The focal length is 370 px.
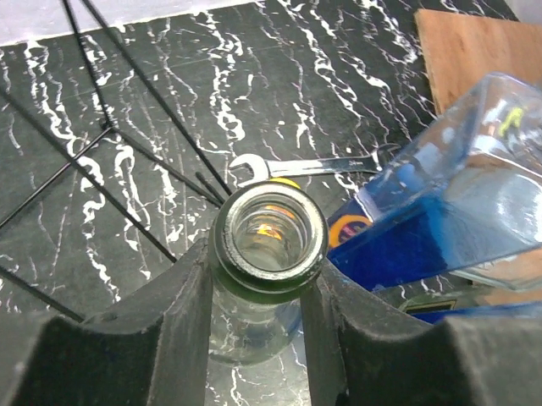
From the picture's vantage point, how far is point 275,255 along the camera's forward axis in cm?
11.9

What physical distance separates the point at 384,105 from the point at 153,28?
1.053 feet

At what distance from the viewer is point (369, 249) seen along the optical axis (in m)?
0.243

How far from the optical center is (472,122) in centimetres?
15.3

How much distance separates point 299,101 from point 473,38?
1.014 feet

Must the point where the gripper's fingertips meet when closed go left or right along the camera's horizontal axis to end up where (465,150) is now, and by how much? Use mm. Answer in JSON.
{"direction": "right", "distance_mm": 84}

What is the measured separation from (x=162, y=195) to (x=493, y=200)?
12.64 inches

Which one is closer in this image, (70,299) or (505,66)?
(70,299)

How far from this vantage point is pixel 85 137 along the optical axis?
40.1 cm

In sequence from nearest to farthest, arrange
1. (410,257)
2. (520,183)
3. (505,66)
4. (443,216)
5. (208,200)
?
1. (520,183)
2. (443,216)
3. (410,257)
4. (208,200)
5. (505,66)

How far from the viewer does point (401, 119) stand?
495 mm

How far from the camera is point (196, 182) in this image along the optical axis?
0.409m

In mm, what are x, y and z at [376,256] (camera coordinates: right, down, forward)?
(70, 36, 245)

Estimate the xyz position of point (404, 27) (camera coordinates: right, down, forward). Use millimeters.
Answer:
(202, -267, 558)

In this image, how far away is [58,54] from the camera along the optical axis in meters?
0.430

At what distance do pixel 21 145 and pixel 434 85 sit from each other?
0.525 meters

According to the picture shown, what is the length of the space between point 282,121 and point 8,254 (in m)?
0.328

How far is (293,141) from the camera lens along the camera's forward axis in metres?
0.450

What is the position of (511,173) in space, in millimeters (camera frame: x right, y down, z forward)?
(94, -11, 143)

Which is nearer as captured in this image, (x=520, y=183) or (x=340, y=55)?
(x=520, y=183)

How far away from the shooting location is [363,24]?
0.544 m

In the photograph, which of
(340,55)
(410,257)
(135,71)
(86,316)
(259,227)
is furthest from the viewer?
(340,55)

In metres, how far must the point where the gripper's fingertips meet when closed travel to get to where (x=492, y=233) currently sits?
0.107

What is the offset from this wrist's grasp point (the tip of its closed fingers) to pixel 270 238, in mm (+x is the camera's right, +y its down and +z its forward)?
(5, -8, -30)

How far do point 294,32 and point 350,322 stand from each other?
514mm

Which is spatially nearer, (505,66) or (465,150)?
(465,150)

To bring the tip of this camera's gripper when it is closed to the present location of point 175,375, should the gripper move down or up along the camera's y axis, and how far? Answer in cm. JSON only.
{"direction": "down", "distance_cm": 1.7}
